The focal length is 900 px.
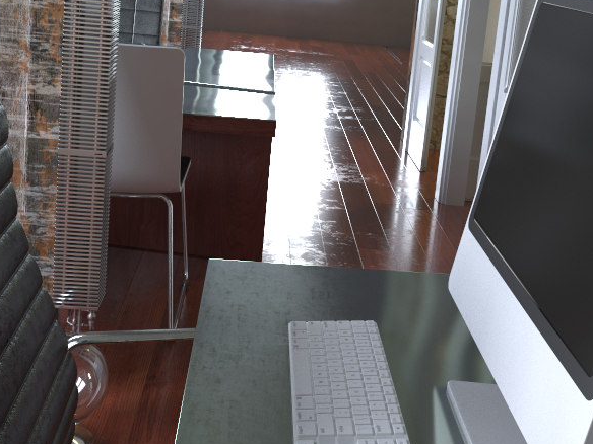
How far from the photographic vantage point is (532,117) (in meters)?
1.02

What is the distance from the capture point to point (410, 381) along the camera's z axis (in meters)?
1.11

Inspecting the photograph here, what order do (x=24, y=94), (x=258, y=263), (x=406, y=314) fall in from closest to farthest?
(x=406, y=314), (x=258, y=263), (x=24, y=94)

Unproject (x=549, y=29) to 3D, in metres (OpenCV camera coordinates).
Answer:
(0.30, -0.23, 1.03)

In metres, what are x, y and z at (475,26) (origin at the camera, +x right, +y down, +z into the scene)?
(0.88, -0.95, 4.30)

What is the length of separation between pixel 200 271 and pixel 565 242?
8.67 ft

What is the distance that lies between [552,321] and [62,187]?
159 centimetres

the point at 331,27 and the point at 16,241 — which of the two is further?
the point at 331,27

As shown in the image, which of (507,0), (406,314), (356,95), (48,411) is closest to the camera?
(48,411)

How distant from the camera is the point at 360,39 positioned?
11.7 meters

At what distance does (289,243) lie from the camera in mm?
3802

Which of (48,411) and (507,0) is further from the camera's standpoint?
(507,0)

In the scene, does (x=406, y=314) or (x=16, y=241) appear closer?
(x=16, y=241)

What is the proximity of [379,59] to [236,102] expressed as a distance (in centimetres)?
726

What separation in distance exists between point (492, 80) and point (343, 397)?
2827 mm

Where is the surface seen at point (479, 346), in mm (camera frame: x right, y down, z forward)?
(209, 140, 1035)

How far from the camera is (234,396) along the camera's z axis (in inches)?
41.1

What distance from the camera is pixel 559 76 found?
3.17 ft

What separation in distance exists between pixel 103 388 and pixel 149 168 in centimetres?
74

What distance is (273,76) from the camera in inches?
151

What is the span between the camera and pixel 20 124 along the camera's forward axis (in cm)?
218

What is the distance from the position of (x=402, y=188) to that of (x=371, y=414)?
12.7ft

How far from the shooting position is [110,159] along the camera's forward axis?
89.7 inches
